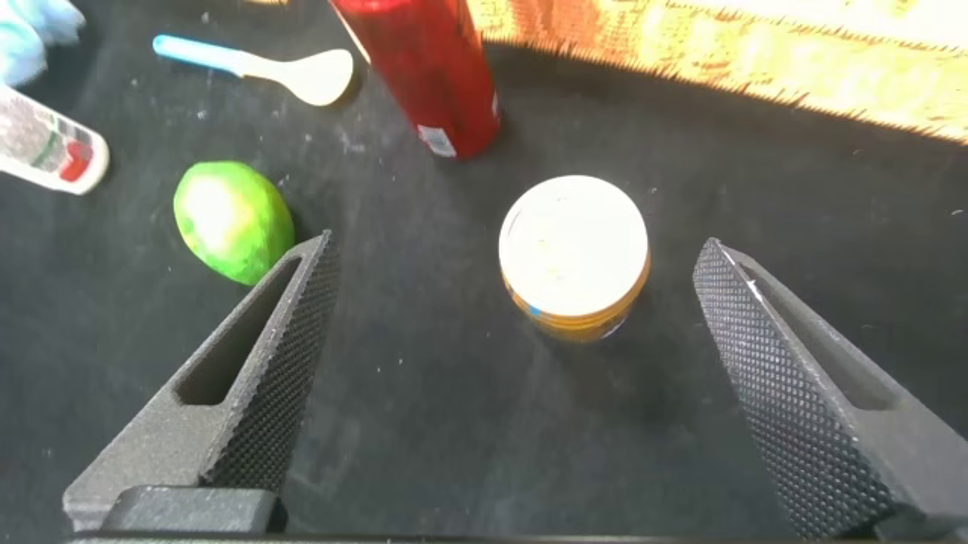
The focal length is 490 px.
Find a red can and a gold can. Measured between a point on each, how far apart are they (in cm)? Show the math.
Red can: at (419, 68), depth ≈ 23.0 cm
Gold can: at (575, 253), depth ≈ 19.9 cm
Difference across the image ≈ 11.1 cm
Depth difference = 23.0 − 19.9 = 3.1 cm
Total distance = √(difference across the image² + depth difference²) = √(11.1² + 3.1²) = 11.5 cm
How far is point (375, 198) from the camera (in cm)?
32.8
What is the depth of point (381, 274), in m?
0.315
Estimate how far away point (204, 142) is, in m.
0.372
